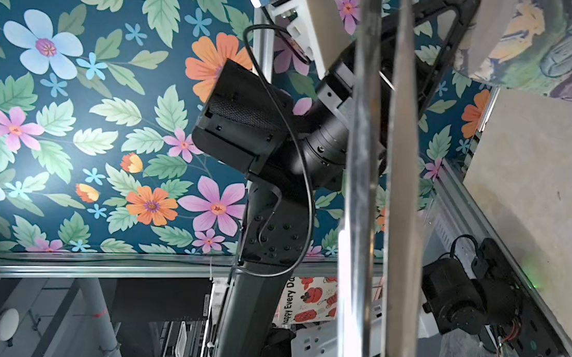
camera range to pixel (571, 17): 16.1 cm.
pixel (71, 74) depth estimate: 61.6 cm.
pixel (151, 315) range from camera: 90.4 cm.
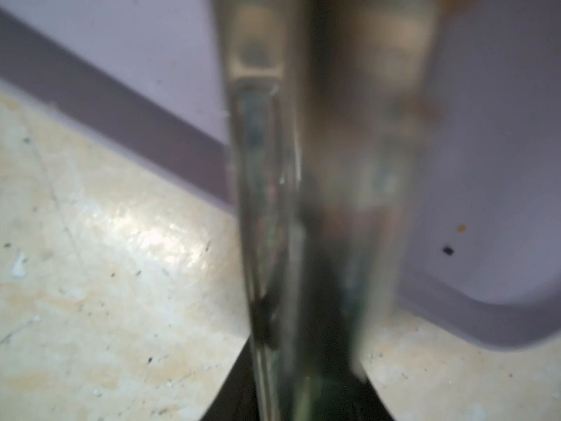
camera range to pixel (38, 269): 8.3 cm.
pixel (195, 52) depth estimate: 6.2 cm.
pixel (459, 396) range from camera: 11.8 cm.
